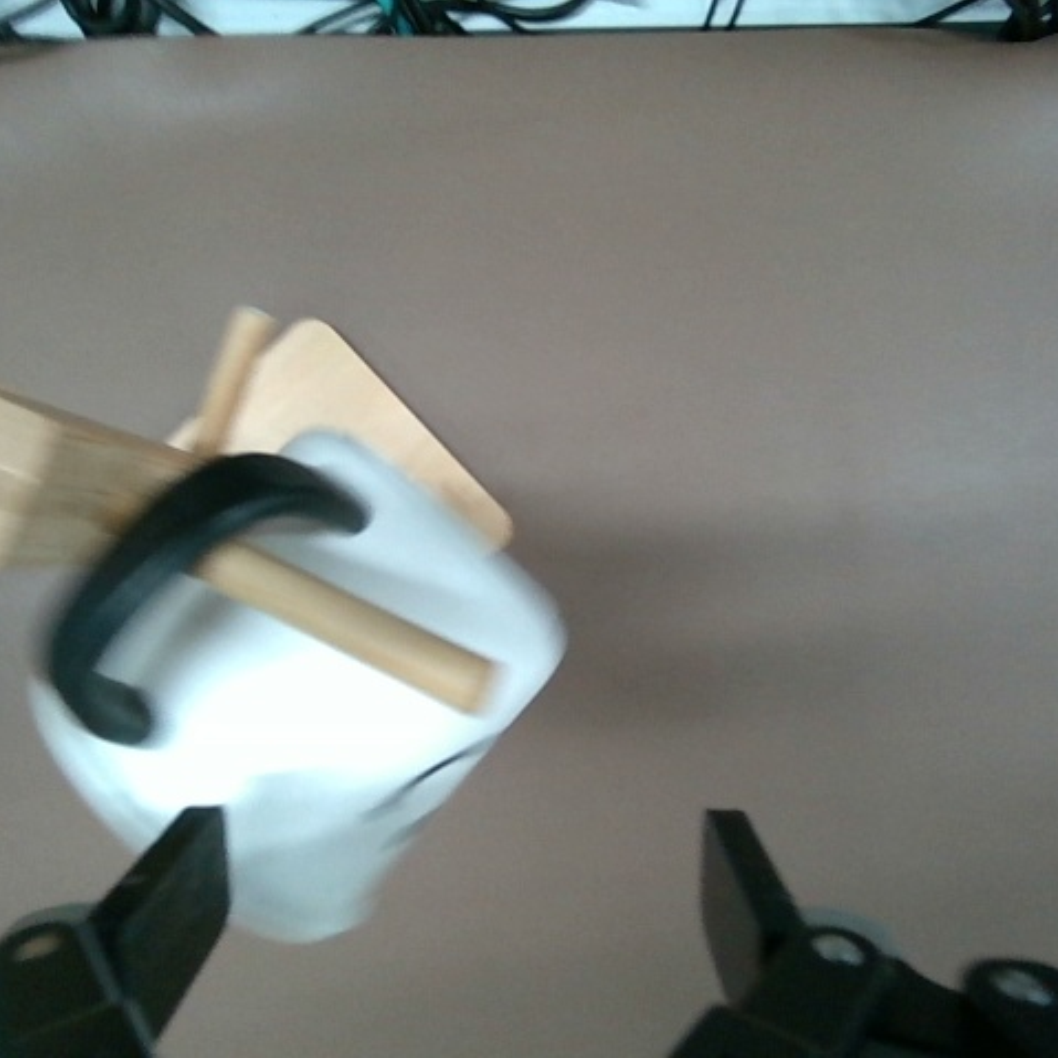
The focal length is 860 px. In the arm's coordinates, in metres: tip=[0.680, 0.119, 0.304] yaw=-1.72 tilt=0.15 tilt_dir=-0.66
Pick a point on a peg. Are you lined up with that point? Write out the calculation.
Peg: pixel (347, 619)
Going straight down, the gripper lands at: (461, 675)
Gap right in the image ≈ -0.019 m
Gap up in the image ≈ 0.048 m
Image right, in the arm's axes = (cos(yaw), sin(yaw)) = (cos(-1.72), sin(-1.72)) = (-0.149, -0.989)
Image up, in the arm's axes = (-sin(yaw), cos(yaw)) = (0.989, -0.149)
Move = gap right × image right + gap up × image up = -0.019 × (-0.149, -0.989) + 0.048 × (0.989, -0.149) = (0.050, 0.012) m
New position = tip + move = (0.680, 0.119) + (0.050, 0.012) = (0.730, 0.131) m
Length of the move = √(0.050² + 0.012²) = 0.051 m
Lined up (within 0.02 m)? 0.051 ≥ 0.02, so no
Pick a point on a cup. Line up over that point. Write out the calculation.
Cup: pixel (303, 760)
Going straight down, the gripper lands at: (461, 675)
Gap right in the image ≈ -0.033 m
Gap up in the image ≈ 0.017 m, ignoring height (the point only appears below the landing spot because of the viewpoint)
Image right, in the arm's axes = (cos(yaw), sin(yaw)) = (cos(-1.72), sin(-1.72)) = (-0.149, -0.989)
Image up, in the arm's axes = (-sin(yaw), cos(yaw)) = (0.989, -0.149)
Move = gap right × image right + gap up × image up = -0.033 × (-0.149, -0.989) + 0.017 × (0.989, -0.149) = (0.022, 0.030) m
New position = tip + move = (0.680, 0.119) + (0.022, 0.030) = (0.702, 0.149) m
Length of the move = √(0.022² + 0.030²) = 0.037 m
Lined up before moving (within 0.02 m)? 0.037 ≥ 0.02, so no
